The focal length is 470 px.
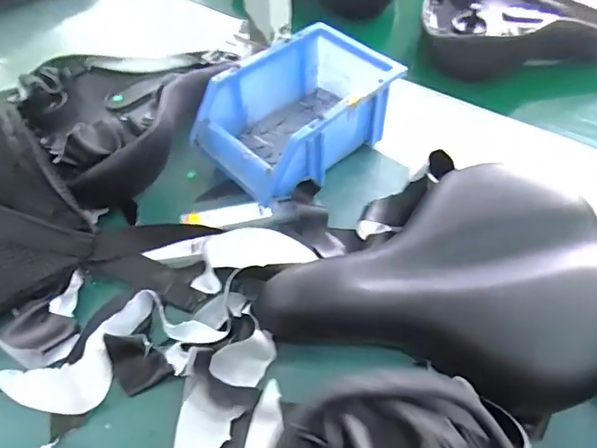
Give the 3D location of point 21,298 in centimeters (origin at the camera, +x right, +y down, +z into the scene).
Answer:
(-21.6, 5.8, 36.9)

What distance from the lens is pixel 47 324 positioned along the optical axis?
0.350 m

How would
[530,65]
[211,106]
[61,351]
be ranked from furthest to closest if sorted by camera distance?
[530,65] > [211,106] > [61,351]

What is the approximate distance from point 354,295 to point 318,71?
0.982 feet

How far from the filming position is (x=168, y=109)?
438mm

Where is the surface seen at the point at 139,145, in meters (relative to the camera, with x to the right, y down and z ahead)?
(-0.135, -0.067, 0.403)

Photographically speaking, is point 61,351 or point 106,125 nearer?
point 61,351

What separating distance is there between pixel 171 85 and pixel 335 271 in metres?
0.250

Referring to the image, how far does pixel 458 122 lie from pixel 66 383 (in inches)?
17.38

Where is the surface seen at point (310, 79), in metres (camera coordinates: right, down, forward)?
(0.013, -0.162, 0.531)

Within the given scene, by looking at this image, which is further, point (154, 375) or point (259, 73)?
point (259, 73)

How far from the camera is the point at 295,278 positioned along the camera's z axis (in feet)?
1.109

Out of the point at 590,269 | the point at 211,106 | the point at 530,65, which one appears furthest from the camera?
the point at 530,65

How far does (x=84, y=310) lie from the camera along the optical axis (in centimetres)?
37.3

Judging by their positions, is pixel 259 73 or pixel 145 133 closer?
pixel 145 133

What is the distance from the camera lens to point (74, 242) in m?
0.378

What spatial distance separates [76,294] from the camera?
381 millimetres

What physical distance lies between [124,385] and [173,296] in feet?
0.240

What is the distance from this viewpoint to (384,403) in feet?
0.761

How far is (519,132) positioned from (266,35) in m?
0.318

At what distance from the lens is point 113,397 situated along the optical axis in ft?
1.102

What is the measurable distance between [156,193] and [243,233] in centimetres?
14.8

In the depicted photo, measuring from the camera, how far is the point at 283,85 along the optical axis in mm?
509
